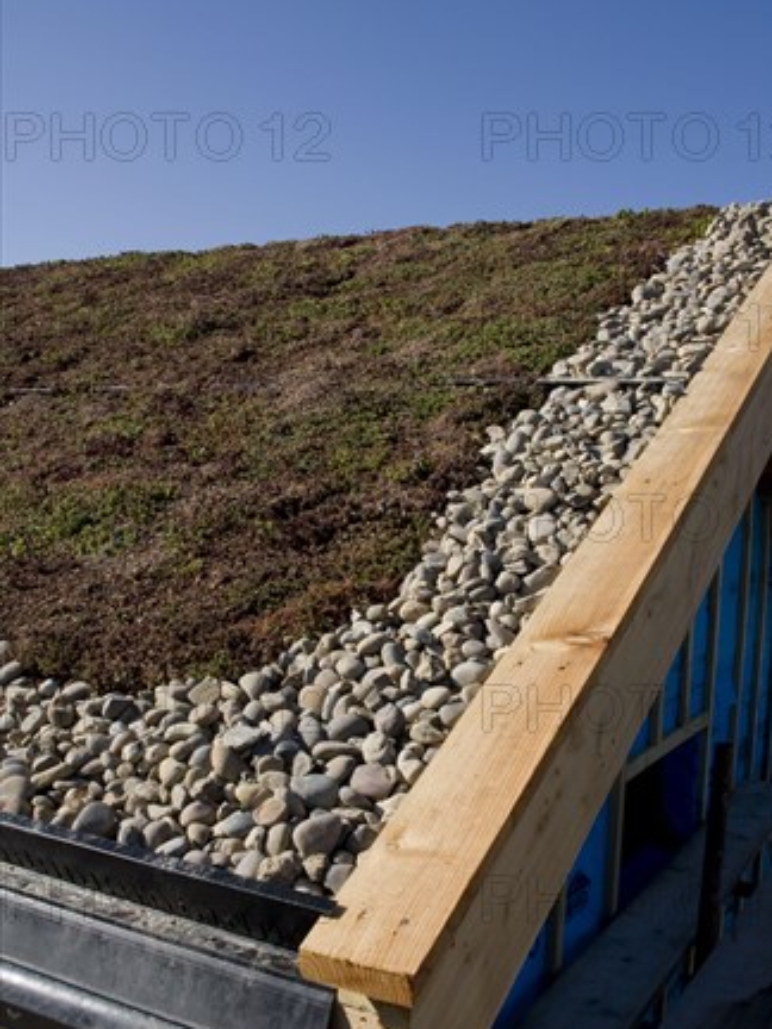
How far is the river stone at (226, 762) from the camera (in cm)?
305.1
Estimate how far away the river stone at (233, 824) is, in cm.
280.1
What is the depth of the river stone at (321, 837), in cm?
267.0
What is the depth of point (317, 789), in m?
2.869
